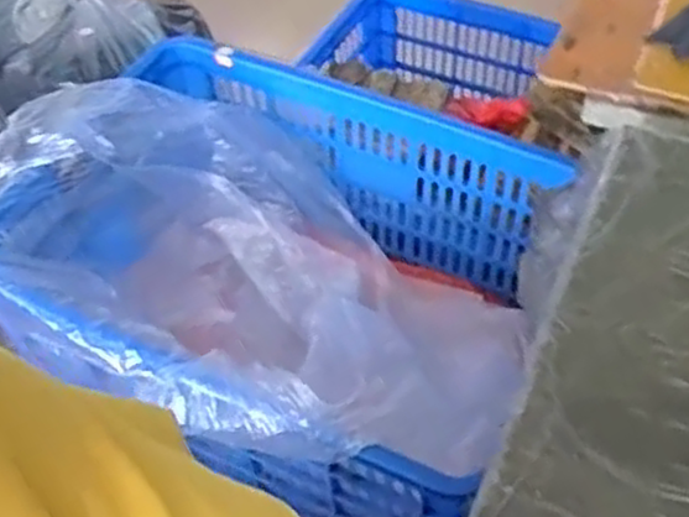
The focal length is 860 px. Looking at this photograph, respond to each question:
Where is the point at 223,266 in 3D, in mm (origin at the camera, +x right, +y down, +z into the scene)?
(-155, 11, 1108)

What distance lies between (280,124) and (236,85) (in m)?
0.071

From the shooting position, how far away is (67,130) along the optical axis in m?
0.932

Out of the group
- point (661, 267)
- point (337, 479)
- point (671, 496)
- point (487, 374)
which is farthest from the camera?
point (487, 374)

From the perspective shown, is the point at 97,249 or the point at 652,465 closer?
the point at 652,465

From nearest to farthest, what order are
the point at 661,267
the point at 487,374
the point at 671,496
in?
the point at 671,496
the point at 661,267
the point at 487,374

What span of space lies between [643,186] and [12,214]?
0.632m

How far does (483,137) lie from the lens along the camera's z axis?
971 mm

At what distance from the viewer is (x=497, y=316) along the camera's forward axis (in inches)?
40.04

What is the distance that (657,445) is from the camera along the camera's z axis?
1.664 feet

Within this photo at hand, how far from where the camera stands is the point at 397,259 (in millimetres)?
1144

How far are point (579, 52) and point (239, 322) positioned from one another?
0.562 m

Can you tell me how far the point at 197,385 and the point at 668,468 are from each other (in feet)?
1.330

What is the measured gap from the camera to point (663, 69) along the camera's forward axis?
73.5 cm

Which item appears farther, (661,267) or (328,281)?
(328,281)

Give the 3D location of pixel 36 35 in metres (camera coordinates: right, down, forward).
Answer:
(-0.537, -0.388, 1.539)

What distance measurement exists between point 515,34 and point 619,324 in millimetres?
926

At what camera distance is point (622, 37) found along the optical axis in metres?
0.751

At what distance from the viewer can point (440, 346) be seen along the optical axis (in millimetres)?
995

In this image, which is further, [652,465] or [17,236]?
[17,236]

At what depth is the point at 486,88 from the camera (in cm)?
146.5

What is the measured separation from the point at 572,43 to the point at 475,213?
30.6cm

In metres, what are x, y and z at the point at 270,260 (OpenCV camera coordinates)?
(-0.087, 0.003, 1.020)
